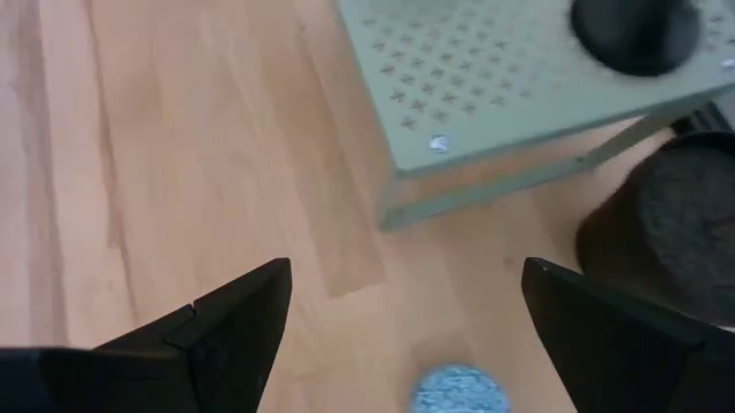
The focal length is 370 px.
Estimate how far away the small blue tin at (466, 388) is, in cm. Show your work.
Actual size ≈ 5.7 cm
Edges: (412, 388), (501, 388)
Size in the image = 501 - 412 = 89 px
Depth = focal length * actual size / size in the image = 370 * 5.7 / 89 = 23.7 cm
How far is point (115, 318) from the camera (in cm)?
27.1
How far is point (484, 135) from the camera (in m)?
0.179
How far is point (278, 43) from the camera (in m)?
0.356
